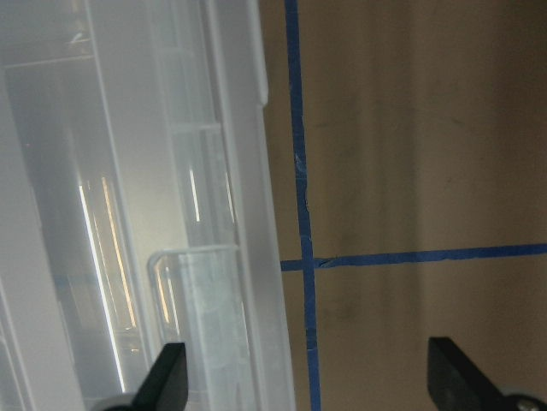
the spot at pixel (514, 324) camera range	365 mm
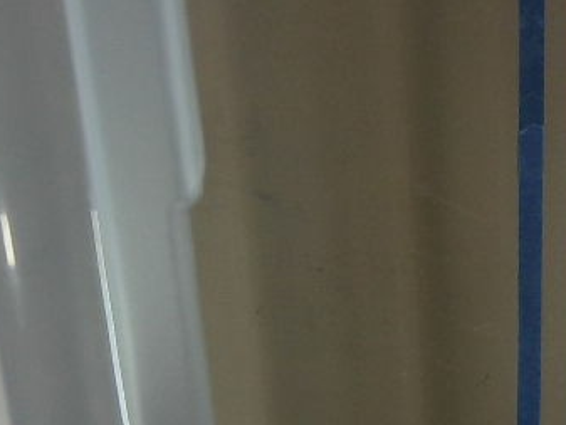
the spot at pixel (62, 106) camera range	316 mm
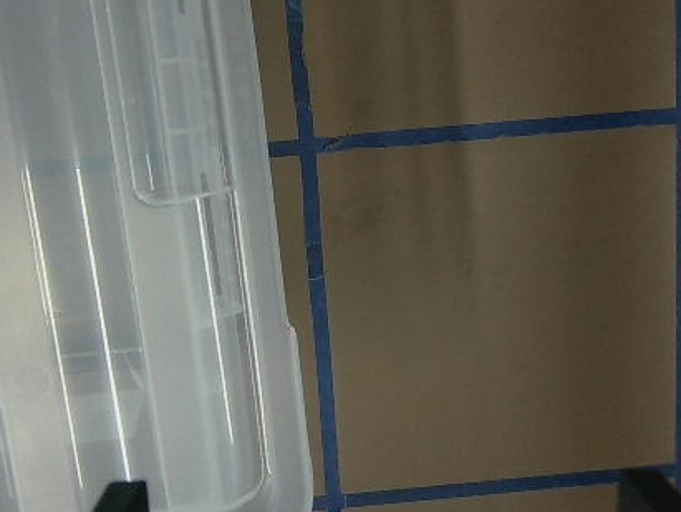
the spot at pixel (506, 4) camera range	467 mm
